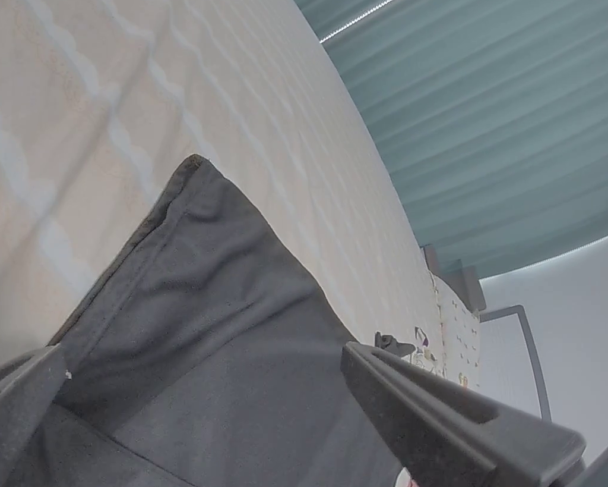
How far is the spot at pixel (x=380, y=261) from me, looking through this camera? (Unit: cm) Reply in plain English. Relative to the camera, the spot at pixel (x=380, y=261) sits at a depth of 68.7 cm.
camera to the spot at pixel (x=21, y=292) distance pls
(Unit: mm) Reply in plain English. The range from the camera to the spot at pixel (x=21, y=292) is 94 mm.
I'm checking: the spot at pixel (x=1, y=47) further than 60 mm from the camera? yep
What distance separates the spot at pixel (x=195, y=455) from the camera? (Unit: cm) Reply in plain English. Measured from the camera, the spot at pixel (x=195, y=455) is 15.8 cm away.
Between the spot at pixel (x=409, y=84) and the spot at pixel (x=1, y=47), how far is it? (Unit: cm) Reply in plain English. The distance of the spot at pixel (x=1, y=47) from the spot at pixel (x=409, y=84) is about 165.8 cm.
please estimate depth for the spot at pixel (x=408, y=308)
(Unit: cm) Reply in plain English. Along the camera's viewing axis, the spot at pixel (x=408, y=308) is 86.1 cm out.
